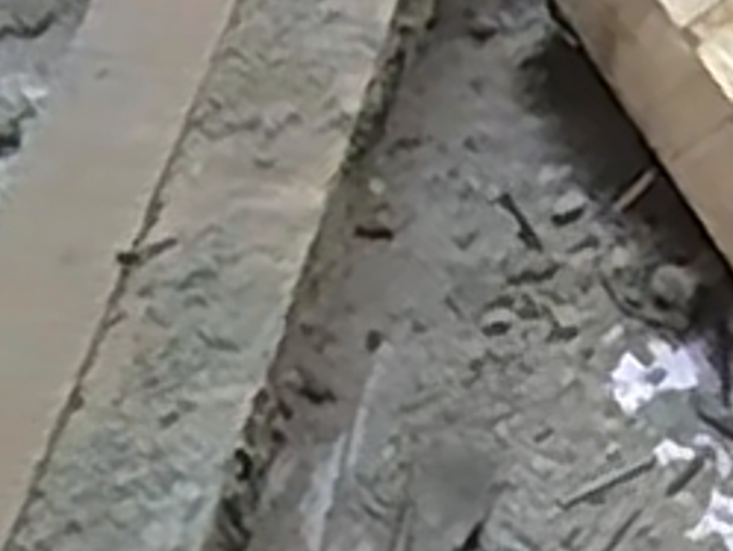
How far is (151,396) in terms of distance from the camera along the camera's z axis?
0.600 metres

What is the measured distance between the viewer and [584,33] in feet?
2.617

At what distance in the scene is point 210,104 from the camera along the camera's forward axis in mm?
657

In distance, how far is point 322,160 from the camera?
0.637 meters

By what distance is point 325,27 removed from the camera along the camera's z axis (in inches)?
26.23

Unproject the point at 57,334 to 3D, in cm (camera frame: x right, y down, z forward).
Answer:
(-9.3, 1.8, 61.7)

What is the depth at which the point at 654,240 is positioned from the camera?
30.95 inches

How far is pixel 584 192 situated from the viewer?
0.808 metres

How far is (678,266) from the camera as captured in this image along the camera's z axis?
77.1 centimetres

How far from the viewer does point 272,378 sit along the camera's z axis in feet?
1.968

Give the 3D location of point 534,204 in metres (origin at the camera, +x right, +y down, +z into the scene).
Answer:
(0.069, -0.029, 0.809)
